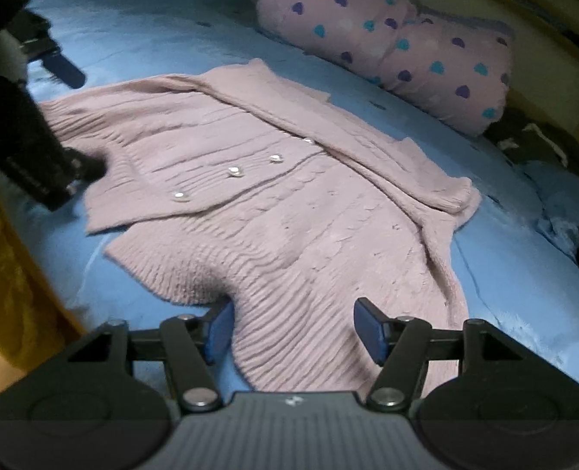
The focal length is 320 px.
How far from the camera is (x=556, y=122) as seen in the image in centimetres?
105.8

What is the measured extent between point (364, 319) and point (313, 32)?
1.011m

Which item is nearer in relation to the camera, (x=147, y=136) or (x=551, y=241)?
(x=147, y=136)

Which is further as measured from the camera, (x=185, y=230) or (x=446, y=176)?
(x=446, y=176)

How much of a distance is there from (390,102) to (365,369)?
83.4cm

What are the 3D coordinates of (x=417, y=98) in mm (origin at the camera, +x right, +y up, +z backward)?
(391, 418, -865)

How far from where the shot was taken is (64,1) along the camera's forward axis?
26.53 inches

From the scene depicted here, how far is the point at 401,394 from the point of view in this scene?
0.058 meters

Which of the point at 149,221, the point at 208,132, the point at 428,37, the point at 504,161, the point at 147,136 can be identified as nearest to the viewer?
the point at 149,221

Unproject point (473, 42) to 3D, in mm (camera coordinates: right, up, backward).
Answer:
(558, 588, -730)

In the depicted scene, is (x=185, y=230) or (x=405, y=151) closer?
(x=185, y=230)

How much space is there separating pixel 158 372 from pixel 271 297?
0.072 m

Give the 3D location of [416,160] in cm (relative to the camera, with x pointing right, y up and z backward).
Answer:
(19.5, 11.5, -46.1)

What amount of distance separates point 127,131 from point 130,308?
6.82 inches

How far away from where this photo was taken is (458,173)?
0.524 meters

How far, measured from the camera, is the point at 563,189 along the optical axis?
0.681 meters

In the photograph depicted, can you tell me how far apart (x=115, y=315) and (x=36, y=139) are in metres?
0.118

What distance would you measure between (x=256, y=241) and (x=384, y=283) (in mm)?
98

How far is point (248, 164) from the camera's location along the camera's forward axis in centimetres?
29.4

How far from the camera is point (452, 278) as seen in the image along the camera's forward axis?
242 mm

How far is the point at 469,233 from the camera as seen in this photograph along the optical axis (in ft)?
1.170

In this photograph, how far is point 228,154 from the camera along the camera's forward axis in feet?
0.977

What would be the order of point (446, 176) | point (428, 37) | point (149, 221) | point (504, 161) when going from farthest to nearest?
point (504, 161), point (428, 37), point (446, 176), point (149, 221)
